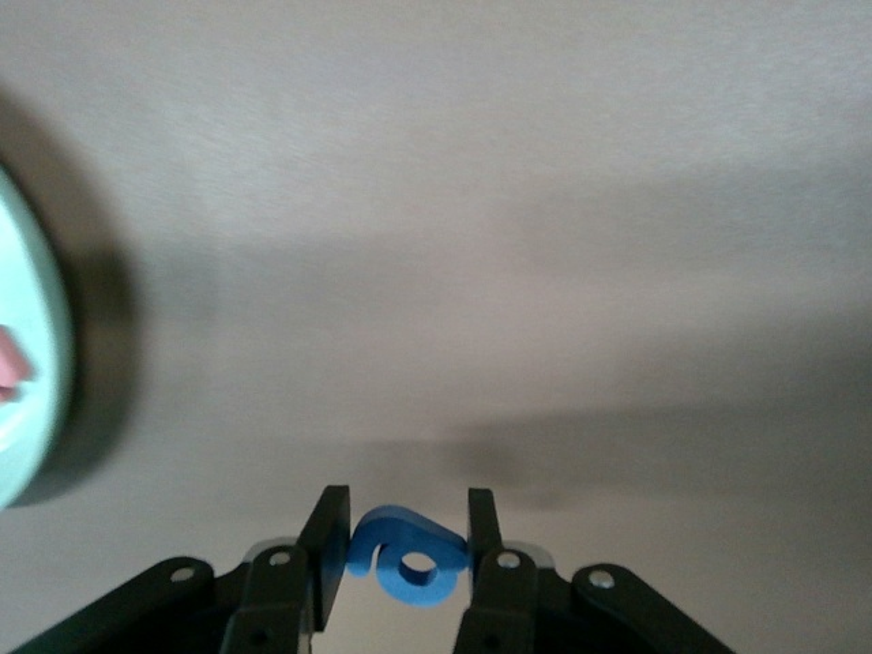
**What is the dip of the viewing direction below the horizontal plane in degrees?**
73

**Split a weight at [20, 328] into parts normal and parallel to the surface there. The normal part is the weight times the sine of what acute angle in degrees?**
87

